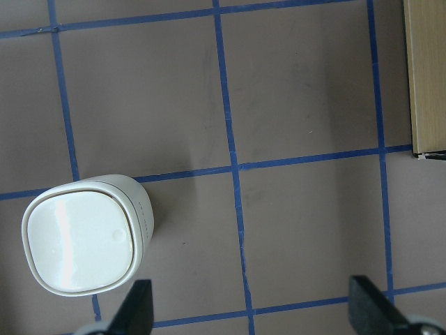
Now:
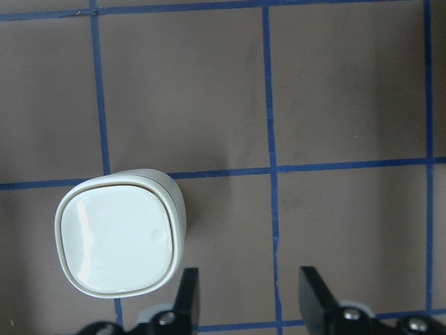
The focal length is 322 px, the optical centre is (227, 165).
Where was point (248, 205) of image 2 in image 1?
[213, 203]
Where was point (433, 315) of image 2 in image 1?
[396, 296]
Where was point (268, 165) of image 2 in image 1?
[229, 164]
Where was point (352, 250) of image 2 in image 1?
[314, 239]
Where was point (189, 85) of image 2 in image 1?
[149, 92]
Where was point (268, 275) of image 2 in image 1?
[236, 267]
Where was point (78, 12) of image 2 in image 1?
[39, 30]
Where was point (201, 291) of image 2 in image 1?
[173, 286]
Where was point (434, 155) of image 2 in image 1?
[385, 145]
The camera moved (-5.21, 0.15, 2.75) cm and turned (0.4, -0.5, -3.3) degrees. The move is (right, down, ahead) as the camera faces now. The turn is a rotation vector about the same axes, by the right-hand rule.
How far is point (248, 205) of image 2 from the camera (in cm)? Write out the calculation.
Same point in image 1: (213, 203)
Lens distortion: small
Without the rotation = (213, 203) rotated by (-0.4, 0.5, 3.3) degrees = (214, 204)
Disparity in x = 214 - 248 = -34 px
Pixels from centre = 214 - 227 = -13 px
Depth = (focal length * move right - pixels from centre * move ahead) / disparity = (322 * (-5.21) - (-13) * 2.75) / (-34) = (-1677.62 - (-35.75)) / (-34) = -1641.87 / (-34) = 48.3 cm
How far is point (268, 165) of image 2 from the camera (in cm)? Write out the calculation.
Same point in image 1: (229, 164)
Lens distortion: small
Without the rotation = (229, 164) rotated by (-0.4, 0.5, 3.3) degrees = (232, 166)
Disparity in x = 232 - 268 = -36 px
Pixels from centre = 232 - 227 = 5 px
Depth = (focal length * move right - pixels from centre * move ahead) / disparity = (322 * (-5.21) - 5 * 2.75) / (-36) = (-1677.62 - 13.75) / (-36) = -1691.37 / (-36) = 47.0 cm
